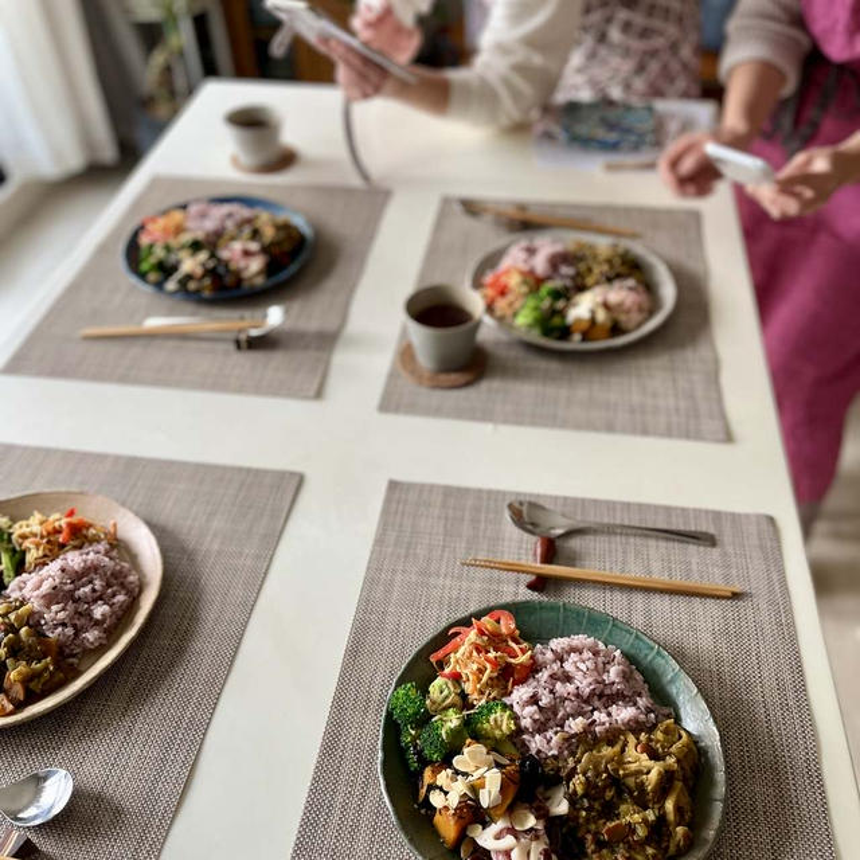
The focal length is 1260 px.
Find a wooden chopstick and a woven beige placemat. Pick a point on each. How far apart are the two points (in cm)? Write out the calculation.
Wooden chopstick: pixel (604, 578), depth ~ 108.1 cm
Woven beige placemat: pixel (680, 625), depth ~ 105.8 cm
Difference in the image plane ~ 7.2 cm
Depth difference = 108.1 - 105.8 = 2.3 cm
Straight-line distance = sqrt(difference in the image plane**2 + depth difference**2) = sqrt(7.2**2 + 2.3**2) = 7.6 cm
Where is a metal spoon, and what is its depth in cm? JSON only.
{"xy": [567, 526], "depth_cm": 112.3}
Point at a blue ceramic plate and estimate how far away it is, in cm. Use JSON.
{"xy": [227, 293], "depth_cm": 134.1}
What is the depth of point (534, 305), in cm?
129.1
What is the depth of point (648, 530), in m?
1.12
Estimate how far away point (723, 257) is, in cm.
142.9
